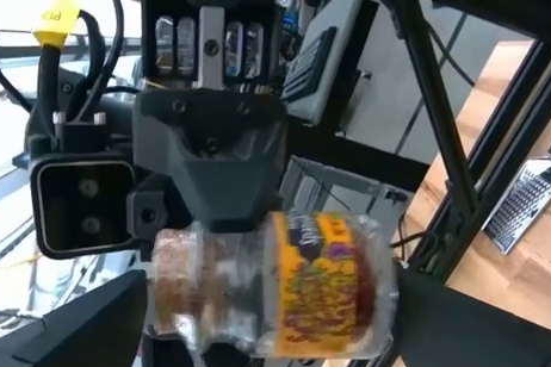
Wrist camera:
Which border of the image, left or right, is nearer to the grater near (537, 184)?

Right.

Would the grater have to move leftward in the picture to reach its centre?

Yes.

